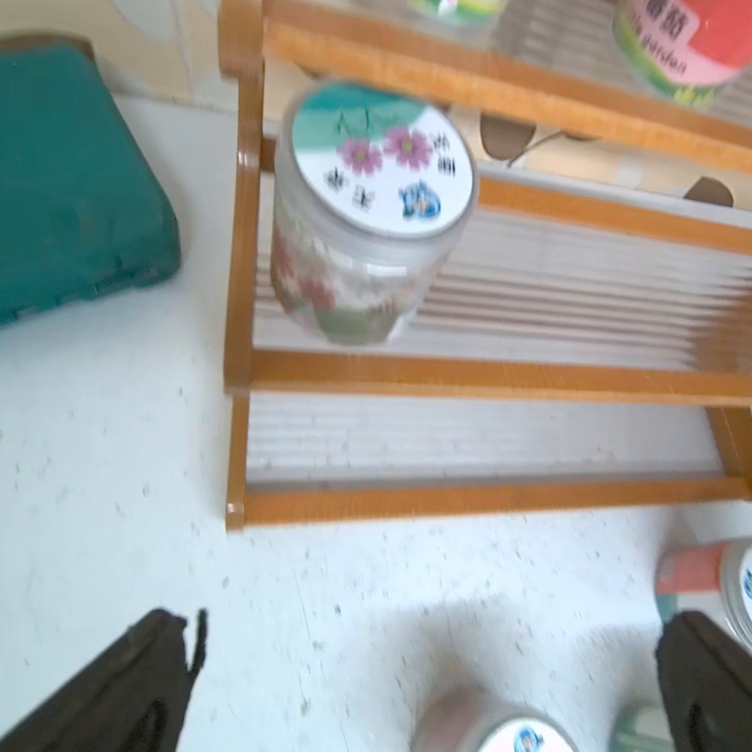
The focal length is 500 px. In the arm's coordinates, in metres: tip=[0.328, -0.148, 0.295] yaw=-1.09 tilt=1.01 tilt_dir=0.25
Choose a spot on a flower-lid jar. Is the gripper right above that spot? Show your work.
Flower-lid jar: at (378, 175)
Going straight down, the gripper lands at: (282, 643)
Error right in the image ≈ -0.008 m, ignoring height (the point only appears right of the landing spot because of the viewpoint)
Error up in the image ≈ 0.150 m
Image right, in the arm's axes = (cos(yaw), sin(yaw)) = (cos(-1.09), sin(-1.09)) = (0.462, -0.887)
Image up, in the arm's axes = (-sin(yaw), cos(yaw)) = (0.887, 0.462)
Move = error right × image right + error up × image up = -0.008 × (0.462, -0.887) + 0.150 × (0.887, 0.462) = (0.129, 0.076) m
Goal = tip + move = (0.328, -0.148) + (0.129, 0.076) = (0.457, -0.072) m
Length of the move = √(0.129² + 0.076²) = 0.150 m
Lined up (within 0.02 m)? 0.150 ≥ 0.02, so no
